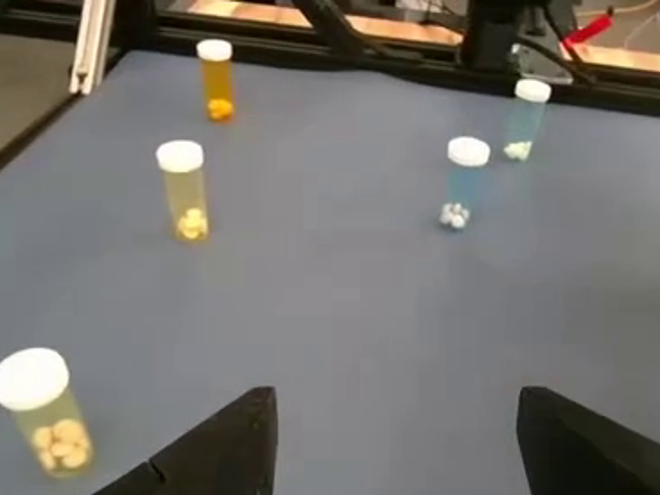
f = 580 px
Turn the image upside down: which of the pale yellow bottle near (178, 153) or the white cap near (31, 373) would now appear lower?
=> the pale yellow bottle
If you flipped this picture across its horizontal axis, on which side of the white cap near (31, 373) would the pale yellow bottle near (178, 153) be: right or left?
=> right
To push the white cap near (31, 373) toward the pale yellow bottle near (178, 153), should I put my hand on the left or right side of the white cap near (31, 373), as seen from the camera?
=> left
With +z pointing forward from the camera, does the pale yellow bottle near (178, 153) have the lesser z coordinate compared with the white cap near (31, 373)?
=> no
